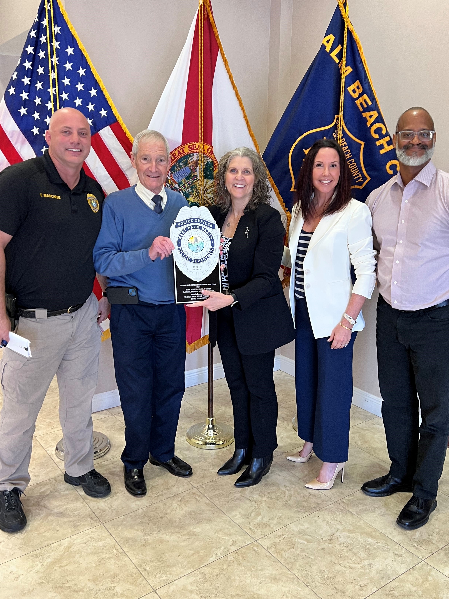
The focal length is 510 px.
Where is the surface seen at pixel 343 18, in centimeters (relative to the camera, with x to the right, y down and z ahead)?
(65, -154, 274)

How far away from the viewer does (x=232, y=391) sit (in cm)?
250

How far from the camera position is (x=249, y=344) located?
231 cm

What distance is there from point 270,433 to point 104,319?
0.98 meters

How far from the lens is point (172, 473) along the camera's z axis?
8.63 feet

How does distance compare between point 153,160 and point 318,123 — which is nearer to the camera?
point 153,160

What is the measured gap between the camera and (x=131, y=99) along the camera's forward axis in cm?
310

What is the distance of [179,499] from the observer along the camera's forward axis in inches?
95.6

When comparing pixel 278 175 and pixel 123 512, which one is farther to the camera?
pixel 278 175

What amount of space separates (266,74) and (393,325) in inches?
92.5

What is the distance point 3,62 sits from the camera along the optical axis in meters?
4.33

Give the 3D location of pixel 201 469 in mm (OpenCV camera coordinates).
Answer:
(-121, 888, 2694)

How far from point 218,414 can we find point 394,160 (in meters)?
1.88

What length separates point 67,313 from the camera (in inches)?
87.1

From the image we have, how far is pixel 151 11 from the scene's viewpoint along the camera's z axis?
306 cm

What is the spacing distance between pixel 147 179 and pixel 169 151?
542mm

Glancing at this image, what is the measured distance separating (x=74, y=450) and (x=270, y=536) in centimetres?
99

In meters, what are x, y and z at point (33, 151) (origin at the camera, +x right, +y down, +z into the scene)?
(-0.99, -0.77, 2.63)

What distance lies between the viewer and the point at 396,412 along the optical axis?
237 centimetres

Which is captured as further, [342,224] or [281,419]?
[281,419]

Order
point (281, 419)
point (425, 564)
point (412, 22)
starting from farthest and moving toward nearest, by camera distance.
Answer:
point (281, 419)
point (412, 22)
point (425, 564)

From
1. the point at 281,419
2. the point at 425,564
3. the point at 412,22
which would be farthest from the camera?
the point at 281,419

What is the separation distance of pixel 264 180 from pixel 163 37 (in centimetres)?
144
